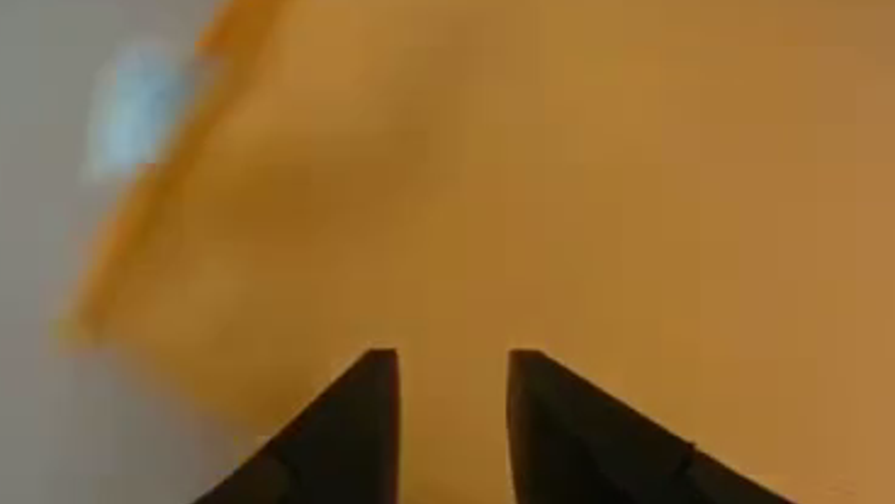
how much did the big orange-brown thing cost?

i can't tell its price from a photo.

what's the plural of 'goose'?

geese

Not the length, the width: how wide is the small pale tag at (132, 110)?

1.7 cm

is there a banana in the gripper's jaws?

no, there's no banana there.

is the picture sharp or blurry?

very blurry

